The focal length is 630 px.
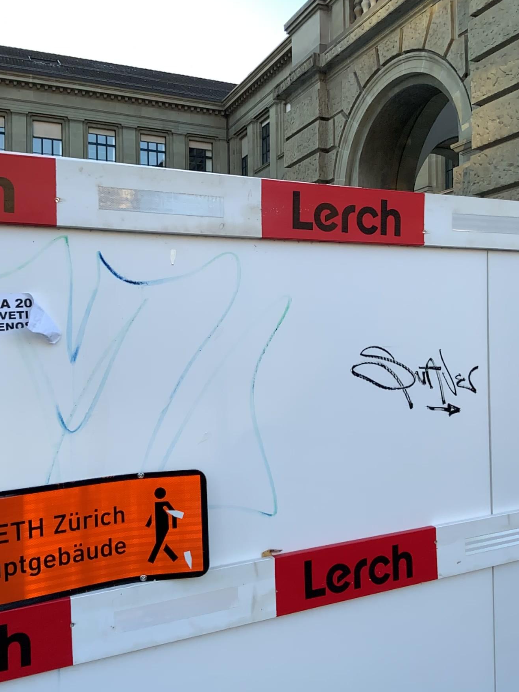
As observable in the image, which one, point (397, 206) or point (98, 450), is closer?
point (98, 450)

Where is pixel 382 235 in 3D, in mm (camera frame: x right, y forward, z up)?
(339, 1734, 305)

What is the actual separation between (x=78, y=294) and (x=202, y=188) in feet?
1.27

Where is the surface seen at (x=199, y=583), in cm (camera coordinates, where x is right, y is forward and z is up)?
(-14, 150, -56)

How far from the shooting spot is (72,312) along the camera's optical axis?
1.41 metres

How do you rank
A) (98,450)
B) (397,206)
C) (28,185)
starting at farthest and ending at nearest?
(397,206)
(98,450)
(28,185)

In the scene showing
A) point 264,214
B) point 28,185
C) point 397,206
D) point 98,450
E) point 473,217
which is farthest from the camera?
point 473,217

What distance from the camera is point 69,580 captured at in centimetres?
139

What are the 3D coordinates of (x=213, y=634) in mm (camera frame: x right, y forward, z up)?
(-110, 1542, -697)

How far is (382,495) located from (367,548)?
0.15 m

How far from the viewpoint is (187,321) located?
1.51 meters

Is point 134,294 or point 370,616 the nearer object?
point 134,294

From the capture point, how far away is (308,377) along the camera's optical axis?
1.66 meters

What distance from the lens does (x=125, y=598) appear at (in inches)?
56.5

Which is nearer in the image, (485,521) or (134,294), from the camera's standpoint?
(134,294)

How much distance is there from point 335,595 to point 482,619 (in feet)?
1.80

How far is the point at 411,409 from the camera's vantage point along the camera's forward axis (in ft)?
5.92

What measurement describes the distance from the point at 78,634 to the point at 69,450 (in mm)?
395

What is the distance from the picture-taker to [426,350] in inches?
72.0

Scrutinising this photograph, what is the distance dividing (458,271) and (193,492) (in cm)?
102

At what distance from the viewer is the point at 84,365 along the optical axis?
1422mm

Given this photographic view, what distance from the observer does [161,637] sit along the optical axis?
1.47 m

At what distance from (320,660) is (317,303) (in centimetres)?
93
